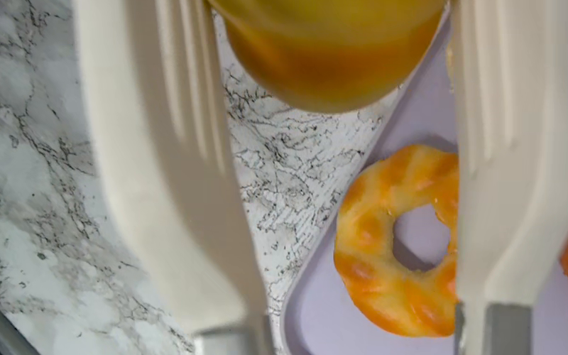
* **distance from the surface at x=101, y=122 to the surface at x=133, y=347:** 31 centimetres
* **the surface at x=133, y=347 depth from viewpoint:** 34 centimetres
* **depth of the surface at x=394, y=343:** 28 centimetres
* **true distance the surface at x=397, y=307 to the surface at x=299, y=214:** 9 centimetres
